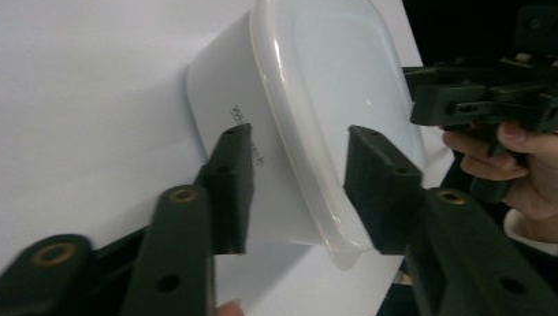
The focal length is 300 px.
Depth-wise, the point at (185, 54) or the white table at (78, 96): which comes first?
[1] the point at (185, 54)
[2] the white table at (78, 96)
2
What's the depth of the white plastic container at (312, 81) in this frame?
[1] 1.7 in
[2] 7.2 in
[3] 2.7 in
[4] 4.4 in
4
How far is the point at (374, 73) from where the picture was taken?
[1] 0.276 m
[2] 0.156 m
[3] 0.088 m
2
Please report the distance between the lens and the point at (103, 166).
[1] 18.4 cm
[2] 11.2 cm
2
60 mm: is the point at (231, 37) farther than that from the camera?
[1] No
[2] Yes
2
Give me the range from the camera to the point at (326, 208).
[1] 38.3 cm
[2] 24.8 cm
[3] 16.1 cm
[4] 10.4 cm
4
